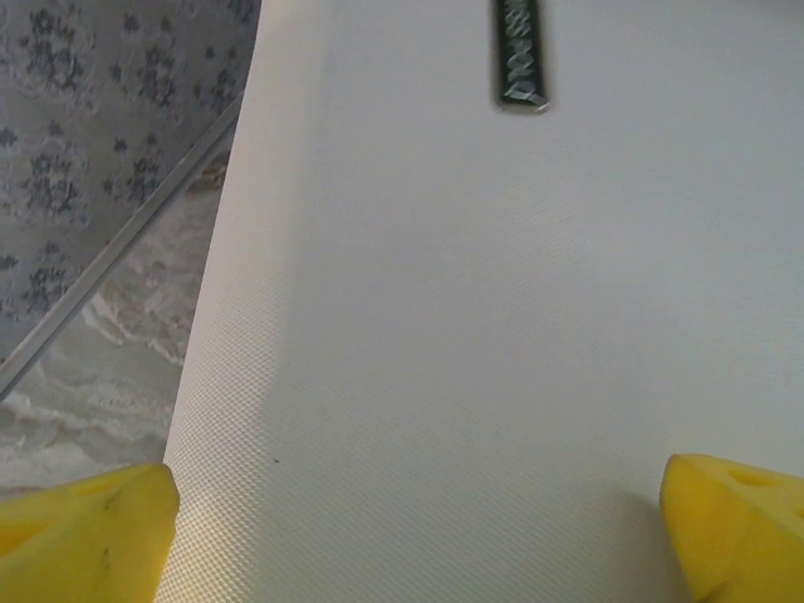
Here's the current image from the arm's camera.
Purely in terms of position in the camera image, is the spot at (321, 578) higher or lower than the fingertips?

lower

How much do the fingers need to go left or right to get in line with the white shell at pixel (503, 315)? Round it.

2cm to the right

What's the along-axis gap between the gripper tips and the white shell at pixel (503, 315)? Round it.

4cm

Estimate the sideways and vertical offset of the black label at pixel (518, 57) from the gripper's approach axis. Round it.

3cm to the right and 7cm up

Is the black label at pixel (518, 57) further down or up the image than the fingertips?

up

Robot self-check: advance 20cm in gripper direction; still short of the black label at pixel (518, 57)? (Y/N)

N

